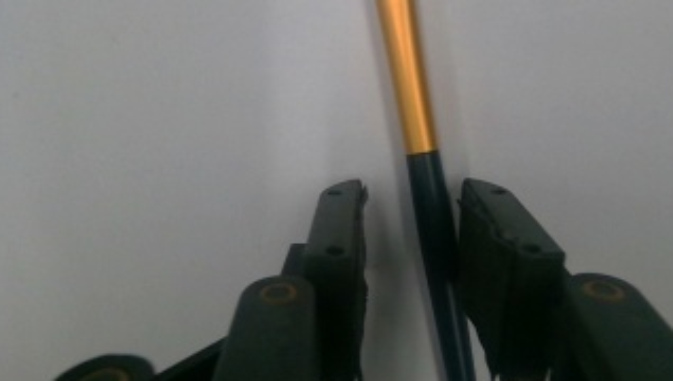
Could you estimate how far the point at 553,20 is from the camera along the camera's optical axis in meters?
0.099

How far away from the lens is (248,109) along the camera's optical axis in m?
0.109

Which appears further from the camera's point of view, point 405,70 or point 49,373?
point 49,373

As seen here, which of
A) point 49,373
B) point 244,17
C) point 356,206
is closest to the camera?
point 356,206

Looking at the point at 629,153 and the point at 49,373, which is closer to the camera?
the point at 629,153

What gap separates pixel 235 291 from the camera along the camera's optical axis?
11.8 centimetres

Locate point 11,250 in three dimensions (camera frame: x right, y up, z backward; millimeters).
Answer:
(-81, -15, -121)

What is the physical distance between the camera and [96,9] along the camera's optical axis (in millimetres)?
108

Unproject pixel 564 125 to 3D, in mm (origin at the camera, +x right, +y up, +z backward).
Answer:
(53, 15, -103)

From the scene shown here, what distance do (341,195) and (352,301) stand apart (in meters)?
0.025

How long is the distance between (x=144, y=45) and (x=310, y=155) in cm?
4.5

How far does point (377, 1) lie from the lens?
97mm

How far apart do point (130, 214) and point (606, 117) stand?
116 mm

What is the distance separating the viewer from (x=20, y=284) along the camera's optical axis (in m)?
0.123

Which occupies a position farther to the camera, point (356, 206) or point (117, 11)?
point (117, 11)

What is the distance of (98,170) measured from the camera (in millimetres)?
115

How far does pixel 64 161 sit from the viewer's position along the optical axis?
0.379 feet

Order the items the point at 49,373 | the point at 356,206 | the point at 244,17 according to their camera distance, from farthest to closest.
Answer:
1. the point at 49,373
2. the point at 244,17
3. the point at 356,206

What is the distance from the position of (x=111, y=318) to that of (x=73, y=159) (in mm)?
41

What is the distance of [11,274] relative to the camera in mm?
122

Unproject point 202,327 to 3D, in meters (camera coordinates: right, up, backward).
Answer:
(-0.034, -0.035, -0.120)

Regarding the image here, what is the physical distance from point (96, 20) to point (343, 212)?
0.248ft

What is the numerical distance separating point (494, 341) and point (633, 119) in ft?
0.220
